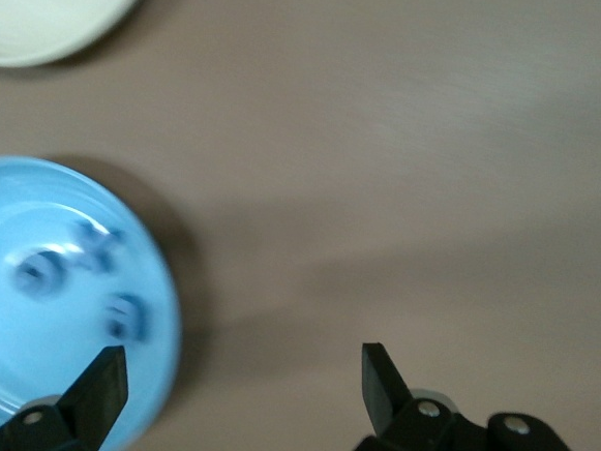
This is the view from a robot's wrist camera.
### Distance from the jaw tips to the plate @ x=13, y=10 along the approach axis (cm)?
11.2cm more.

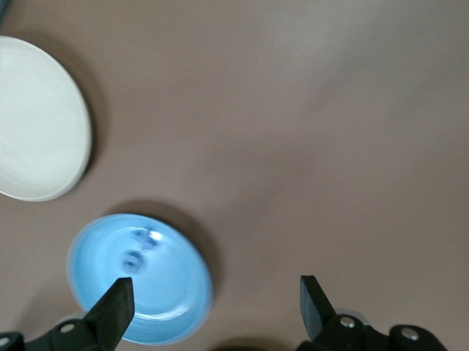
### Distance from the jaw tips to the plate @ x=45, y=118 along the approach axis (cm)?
20.6cm more.

